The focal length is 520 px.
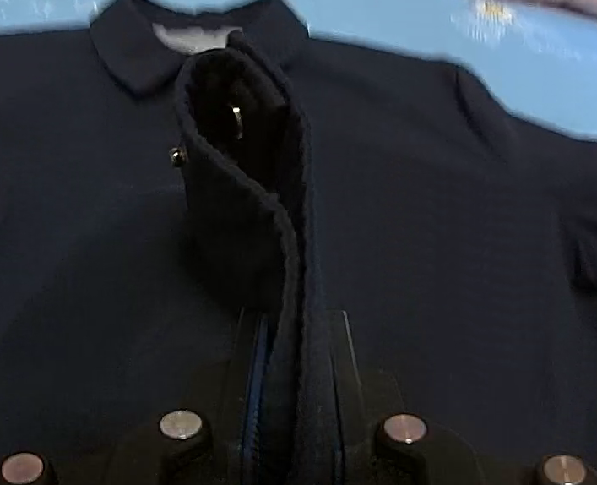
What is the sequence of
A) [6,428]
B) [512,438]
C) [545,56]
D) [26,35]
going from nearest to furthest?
[6,428] → [512,438] → [26,35] → [545,56]

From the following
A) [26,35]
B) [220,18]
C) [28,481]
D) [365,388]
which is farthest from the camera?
[220,18]

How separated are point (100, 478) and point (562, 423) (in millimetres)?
217

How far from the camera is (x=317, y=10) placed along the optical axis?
479mm

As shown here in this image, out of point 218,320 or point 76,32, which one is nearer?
point 218,320

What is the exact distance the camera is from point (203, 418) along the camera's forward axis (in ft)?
0.276

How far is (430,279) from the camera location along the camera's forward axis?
25.2 cm

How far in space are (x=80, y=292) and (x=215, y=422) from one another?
15.3 centimetres

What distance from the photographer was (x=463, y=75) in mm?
379

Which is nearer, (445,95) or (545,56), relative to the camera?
(445,95)

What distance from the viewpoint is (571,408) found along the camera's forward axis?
220mm

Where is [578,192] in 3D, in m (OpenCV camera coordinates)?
(0.176, -0.028, 0.291)

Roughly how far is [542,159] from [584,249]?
7.9cm

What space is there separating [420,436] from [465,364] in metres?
0.159

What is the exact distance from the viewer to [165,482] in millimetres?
72

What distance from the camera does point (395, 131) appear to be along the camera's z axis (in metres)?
0.332

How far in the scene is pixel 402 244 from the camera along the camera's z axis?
266mm

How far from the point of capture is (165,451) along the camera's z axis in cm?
7.6

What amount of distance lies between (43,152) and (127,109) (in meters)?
0.065

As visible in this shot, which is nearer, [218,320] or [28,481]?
[28,481]

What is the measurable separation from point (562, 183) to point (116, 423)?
0.282 metres

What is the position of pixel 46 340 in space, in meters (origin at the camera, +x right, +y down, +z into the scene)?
(-0.106, 0.043, 0.198)

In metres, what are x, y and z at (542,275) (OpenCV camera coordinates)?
(0.132, 0.020, 0.261)
